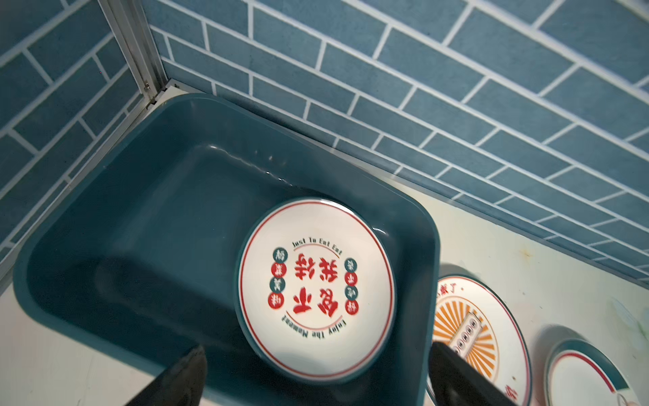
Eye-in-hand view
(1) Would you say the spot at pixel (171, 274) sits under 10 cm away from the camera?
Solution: No.
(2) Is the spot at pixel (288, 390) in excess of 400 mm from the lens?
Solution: No.
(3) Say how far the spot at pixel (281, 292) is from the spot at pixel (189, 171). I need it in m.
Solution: 0.194
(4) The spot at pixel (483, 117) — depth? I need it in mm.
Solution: 295
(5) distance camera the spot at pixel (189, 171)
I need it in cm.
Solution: 30.1
